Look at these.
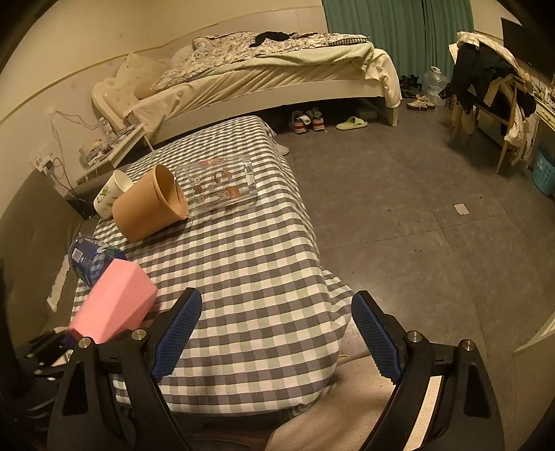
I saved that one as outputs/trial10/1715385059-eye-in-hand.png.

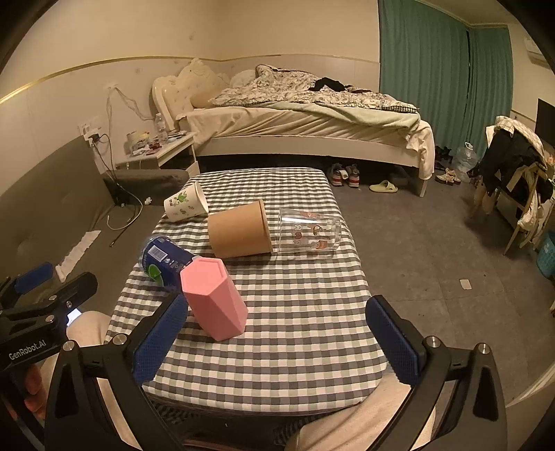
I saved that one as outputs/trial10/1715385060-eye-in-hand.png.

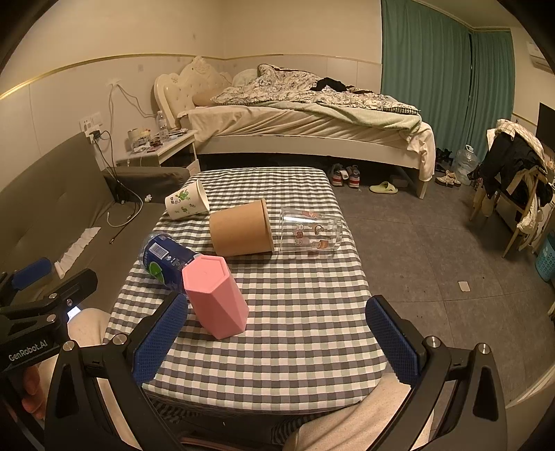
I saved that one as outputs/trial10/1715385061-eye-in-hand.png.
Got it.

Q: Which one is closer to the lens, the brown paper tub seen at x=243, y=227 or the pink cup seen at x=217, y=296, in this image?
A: Looks like the pink cup.
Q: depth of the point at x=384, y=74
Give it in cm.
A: The point at x=384, y=74 sits about 197.3cm away.
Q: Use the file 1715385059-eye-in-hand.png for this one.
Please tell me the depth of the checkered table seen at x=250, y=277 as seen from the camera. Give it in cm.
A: The checkered table seen at x=250, y=277 sits about 20.6cm away.
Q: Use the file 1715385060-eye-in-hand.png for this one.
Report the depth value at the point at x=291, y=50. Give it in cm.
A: Somewhere near 197.7cm.
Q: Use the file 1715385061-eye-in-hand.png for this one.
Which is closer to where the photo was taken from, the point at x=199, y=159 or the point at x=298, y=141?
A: Looks like the point at x=298, y=141.
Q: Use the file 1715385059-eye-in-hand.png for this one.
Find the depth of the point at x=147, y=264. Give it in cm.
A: Roughly 24.4cm from the viewpoint.
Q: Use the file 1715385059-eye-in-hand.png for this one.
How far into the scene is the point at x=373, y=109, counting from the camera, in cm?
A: 142.5cm.
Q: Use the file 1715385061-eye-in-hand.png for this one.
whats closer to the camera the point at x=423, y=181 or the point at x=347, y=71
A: Should be the point at x=423, y=181.
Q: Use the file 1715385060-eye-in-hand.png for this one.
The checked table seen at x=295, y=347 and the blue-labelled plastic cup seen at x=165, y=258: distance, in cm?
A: It comes to 20.2cm.
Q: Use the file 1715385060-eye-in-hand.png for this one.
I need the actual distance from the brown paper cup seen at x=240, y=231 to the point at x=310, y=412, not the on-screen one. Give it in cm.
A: 25.2cm or so.
